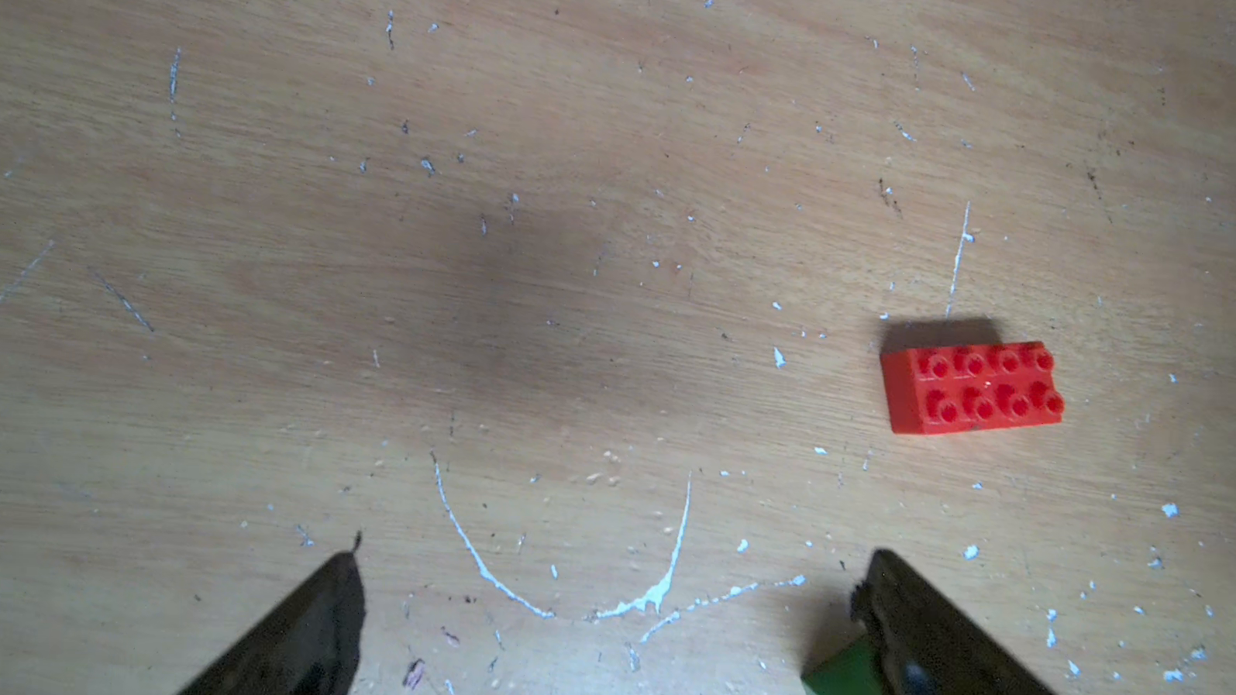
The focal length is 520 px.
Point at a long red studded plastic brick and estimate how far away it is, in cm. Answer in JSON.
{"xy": [952, 390], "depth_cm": 21.2}
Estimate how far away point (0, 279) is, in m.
0.185
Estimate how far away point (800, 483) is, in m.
0.212
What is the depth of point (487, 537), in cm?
19.1
